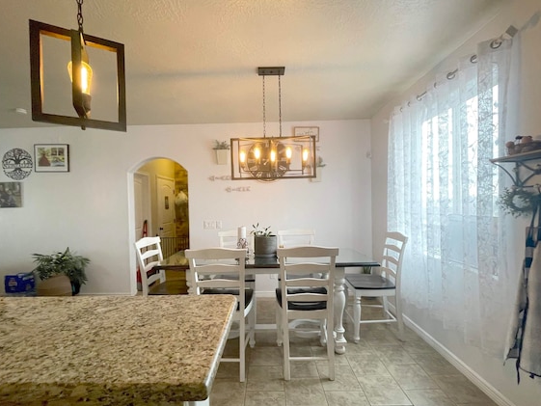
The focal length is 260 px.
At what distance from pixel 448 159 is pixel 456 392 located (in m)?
1.71

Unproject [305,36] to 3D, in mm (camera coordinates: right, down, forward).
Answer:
(244, -1181, 1855)

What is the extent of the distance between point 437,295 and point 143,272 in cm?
258

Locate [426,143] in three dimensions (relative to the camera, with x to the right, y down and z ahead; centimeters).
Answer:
(143, -55, 241)

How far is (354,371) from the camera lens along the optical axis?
2.07m

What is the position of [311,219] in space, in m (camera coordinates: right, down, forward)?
(0.60, 0.25, 3.87)

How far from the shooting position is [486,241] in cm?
164

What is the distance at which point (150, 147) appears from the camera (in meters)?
3.81

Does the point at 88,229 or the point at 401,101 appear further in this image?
the point at 88,229

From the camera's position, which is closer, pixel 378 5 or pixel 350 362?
pixel 378 5

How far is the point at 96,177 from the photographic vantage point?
3796 millimetres

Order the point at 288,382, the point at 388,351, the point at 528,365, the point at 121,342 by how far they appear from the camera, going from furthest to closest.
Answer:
the point at 388,351 > the point at 288,382 > the point at 528,365 > the point at 121,342

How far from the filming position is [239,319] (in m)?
2.01

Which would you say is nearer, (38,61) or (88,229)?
(38,61)

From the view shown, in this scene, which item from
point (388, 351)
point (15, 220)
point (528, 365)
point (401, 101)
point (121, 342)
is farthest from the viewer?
point (15, 220)

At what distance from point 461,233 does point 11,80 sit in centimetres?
409

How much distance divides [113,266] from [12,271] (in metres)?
1.49

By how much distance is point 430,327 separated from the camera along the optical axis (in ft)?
8.12

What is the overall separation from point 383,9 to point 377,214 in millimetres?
2614

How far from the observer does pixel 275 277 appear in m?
3.78

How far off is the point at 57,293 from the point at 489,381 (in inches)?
179

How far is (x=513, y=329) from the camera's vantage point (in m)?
1.43

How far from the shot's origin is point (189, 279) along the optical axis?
2.16 metres
